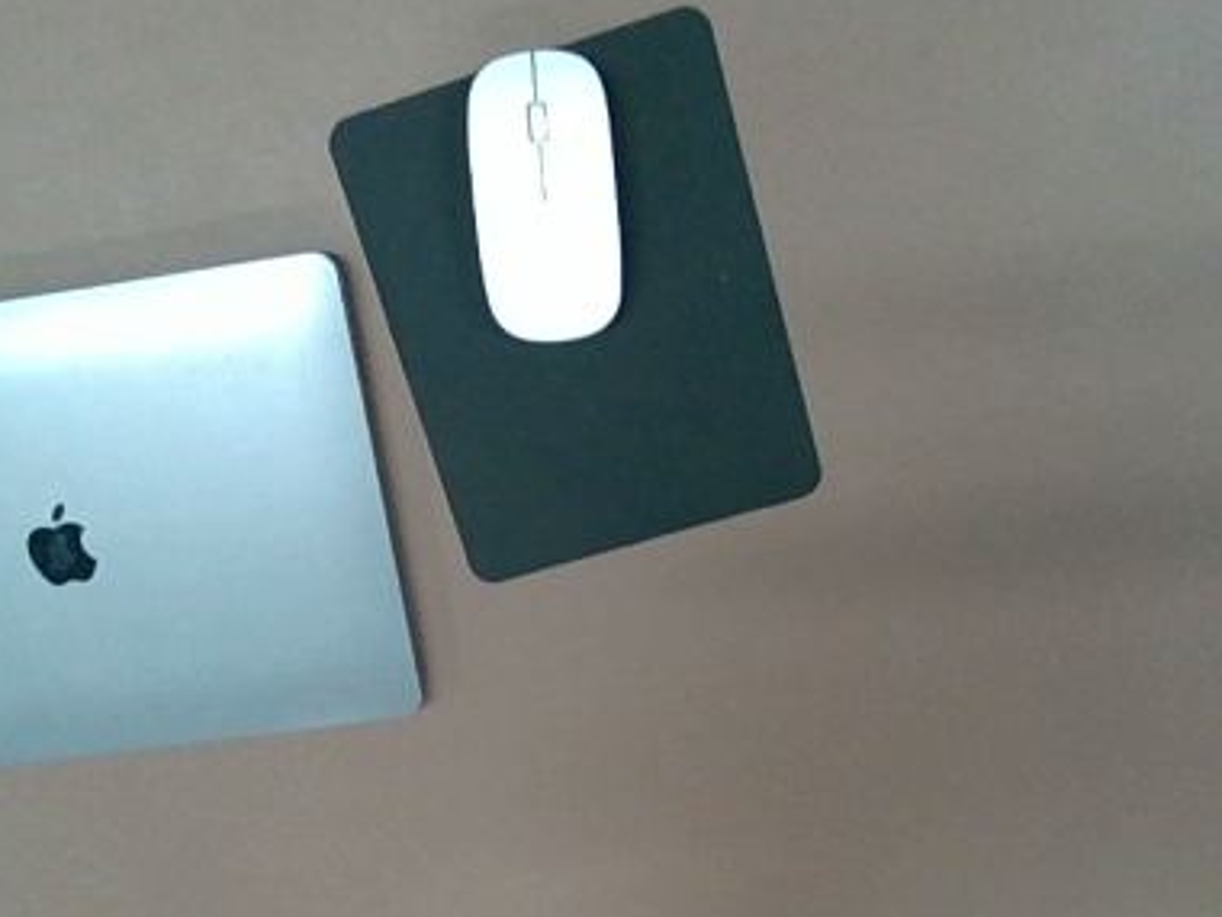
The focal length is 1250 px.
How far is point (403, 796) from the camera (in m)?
0.613
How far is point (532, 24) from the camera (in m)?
0.505
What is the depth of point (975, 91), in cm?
50.8
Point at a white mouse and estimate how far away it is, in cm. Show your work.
Location: (541, 168)
Endpoints: (532, 51), (557, 340)
Size in pixels = sqrt((557 - 532)^2 + (340 - 51)^2) = 290 px
Physical size ≈ 11.3 cm
Distance from the camera = focal length * physical size / size in pixels = 1250 * 11.3 / 290 = 48.7 cm
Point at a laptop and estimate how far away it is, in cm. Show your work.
Location: (78, 522)
Endpoints: (9, 303), (80, 754)
Size in pixels = sqrt((80 - 9)^2 + (754 - 303)^2) = 457 px
Physical size ≈ 21.1 cm
Distance from the camera = focal length * physical size / size in pixels = 1250 * 21.1 / 457 = 57.7 cm
